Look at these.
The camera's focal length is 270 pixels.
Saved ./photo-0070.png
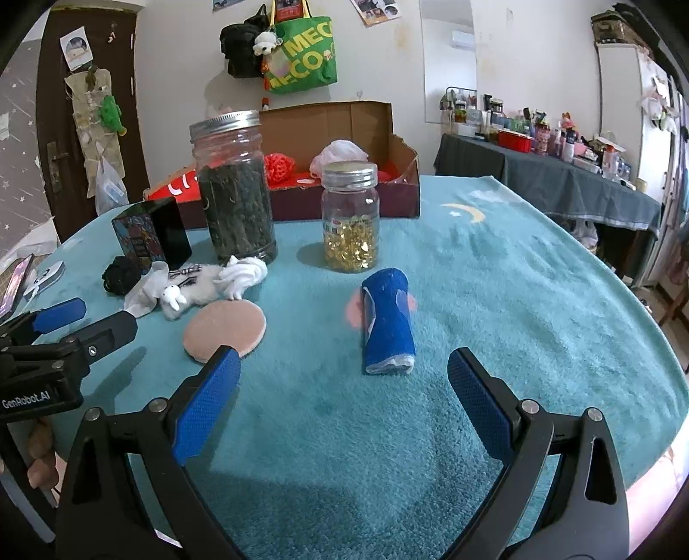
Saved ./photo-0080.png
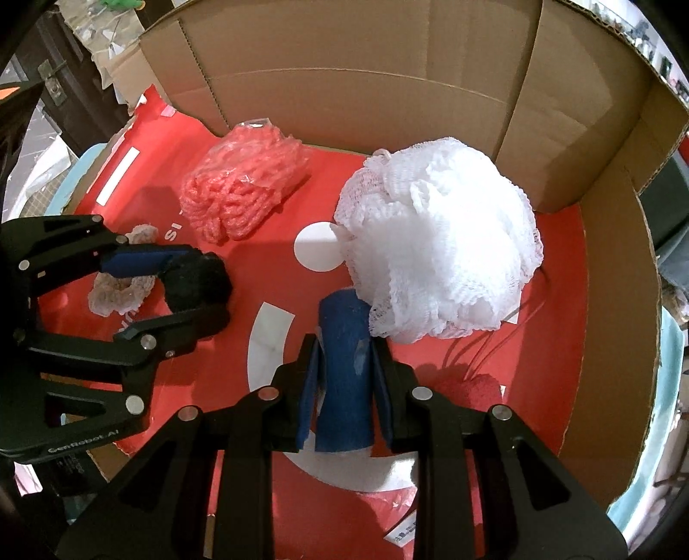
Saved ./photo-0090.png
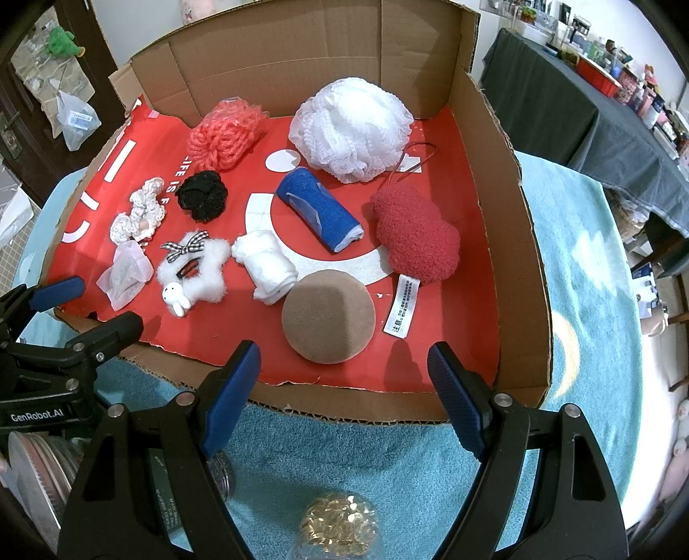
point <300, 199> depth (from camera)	176 mm
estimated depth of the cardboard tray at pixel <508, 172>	110 mm
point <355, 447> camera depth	127 mm
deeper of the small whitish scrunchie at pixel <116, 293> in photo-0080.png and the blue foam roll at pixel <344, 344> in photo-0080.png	The small whitish scrunchie
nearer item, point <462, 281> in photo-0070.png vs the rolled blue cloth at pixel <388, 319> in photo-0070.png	The rolled blue cloth at pixel <388, 319> in photo-0070.png
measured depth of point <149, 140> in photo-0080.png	171 mm
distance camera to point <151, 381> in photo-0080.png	76 mm
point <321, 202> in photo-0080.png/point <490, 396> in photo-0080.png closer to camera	Point <490, 396> in photo-0080.png
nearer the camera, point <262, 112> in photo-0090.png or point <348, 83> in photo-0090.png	Point <348, 83> in photo-0090.png
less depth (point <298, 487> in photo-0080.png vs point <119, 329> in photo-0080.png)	Point <298, 487> in photo-0080.png
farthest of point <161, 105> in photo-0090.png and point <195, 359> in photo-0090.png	Point <161, 105> in photo-0090.png
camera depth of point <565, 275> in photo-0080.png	115 mm
